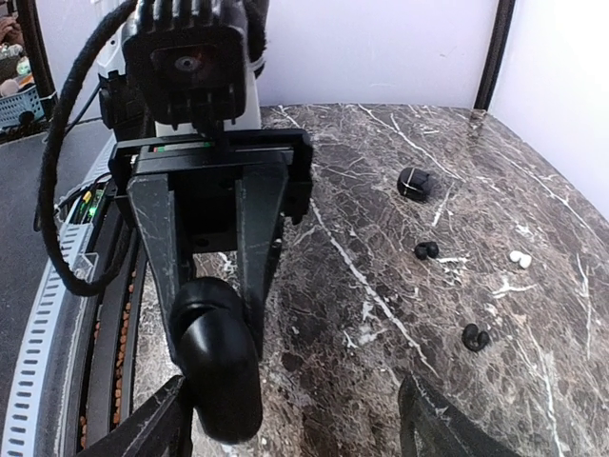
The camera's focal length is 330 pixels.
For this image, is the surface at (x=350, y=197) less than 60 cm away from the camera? yes
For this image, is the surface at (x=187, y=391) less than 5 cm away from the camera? no
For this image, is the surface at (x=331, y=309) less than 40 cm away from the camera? yes
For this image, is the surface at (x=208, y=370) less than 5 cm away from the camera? no
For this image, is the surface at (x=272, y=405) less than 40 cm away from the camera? yes
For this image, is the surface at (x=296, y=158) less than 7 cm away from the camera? no
